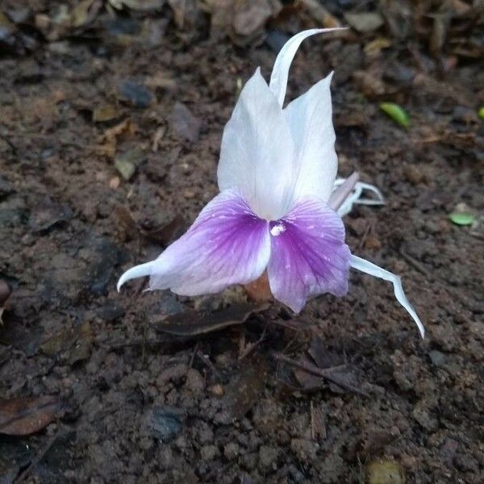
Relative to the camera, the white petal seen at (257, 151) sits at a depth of 30 cm.
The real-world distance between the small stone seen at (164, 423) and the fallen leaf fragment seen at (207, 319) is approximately 4 cm.
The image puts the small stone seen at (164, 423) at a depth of 31 cm.
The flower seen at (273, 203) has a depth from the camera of 30 cm.
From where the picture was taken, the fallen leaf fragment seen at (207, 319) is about 33 cm away.
